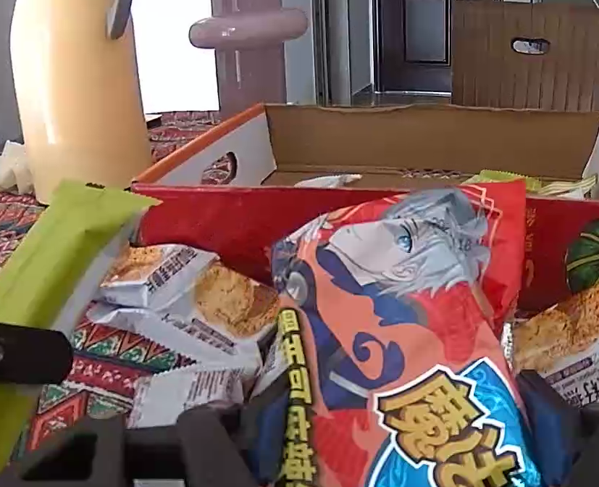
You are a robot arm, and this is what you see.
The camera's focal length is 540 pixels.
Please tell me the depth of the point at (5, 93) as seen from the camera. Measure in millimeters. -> 3514 mm.
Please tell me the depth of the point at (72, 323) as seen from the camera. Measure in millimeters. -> 188 mm.
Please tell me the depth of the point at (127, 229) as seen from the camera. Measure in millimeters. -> 211 mm.
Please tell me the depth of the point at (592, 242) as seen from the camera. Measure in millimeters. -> 248 mm.
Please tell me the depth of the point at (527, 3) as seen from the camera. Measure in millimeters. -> 1115 mm.
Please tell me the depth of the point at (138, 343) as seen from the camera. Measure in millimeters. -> 294 mm.
